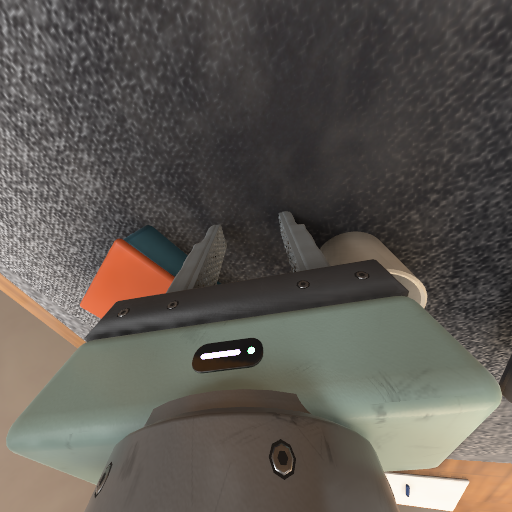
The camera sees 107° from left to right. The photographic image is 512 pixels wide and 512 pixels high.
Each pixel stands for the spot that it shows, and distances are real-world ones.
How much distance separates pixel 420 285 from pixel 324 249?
0.07m

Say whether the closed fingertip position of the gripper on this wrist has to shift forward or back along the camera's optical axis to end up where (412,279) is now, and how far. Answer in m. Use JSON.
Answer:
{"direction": "back", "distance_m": 0.060}

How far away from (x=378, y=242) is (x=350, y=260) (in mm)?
42

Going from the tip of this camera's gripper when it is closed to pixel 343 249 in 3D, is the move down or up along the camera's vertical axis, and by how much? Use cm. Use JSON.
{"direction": "down", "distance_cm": 2.0}

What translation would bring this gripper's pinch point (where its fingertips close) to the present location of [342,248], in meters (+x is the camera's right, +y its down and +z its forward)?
(0.077, 0.019, -0.024)

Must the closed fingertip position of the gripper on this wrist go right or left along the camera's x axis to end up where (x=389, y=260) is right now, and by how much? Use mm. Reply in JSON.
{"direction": "right", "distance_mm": 99}

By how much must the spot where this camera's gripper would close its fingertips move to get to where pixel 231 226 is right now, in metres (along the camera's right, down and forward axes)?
(-0.021, -0.005, 0.008)

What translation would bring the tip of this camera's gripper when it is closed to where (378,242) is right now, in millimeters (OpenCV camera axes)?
(109, 14, -22)

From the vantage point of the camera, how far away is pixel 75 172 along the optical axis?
18.4cm

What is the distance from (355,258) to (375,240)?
4.0 cm

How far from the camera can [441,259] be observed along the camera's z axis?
180mm

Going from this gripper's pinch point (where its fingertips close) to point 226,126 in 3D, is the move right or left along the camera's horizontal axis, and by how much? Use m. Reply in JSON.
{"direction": "left", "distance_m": 0.019}

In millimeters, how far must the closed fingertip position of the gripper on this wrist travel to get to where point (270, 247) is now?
29

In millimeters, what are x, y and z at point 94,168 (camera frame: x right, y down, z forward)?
(-153, -83, 179)

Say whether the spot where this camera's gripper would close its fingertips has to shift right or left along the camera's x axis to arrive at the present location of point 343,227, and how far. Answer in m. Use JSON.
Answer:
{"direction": "right", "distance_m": 0.086}

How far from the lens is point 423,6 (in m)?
0.10

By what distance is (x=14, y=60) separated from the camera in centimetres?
14.4

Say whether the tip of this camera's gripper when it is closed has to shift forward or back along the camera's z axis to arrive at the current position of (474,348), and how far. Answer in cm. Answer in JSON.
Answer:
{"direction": "forward", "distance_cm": 5.0}

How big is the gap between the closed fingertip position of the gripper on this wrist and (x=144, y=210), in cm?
11.4

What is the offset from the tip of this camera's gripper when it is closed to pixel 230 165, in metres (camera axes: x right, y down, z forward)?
(-0.017, -0.052, -0.022)
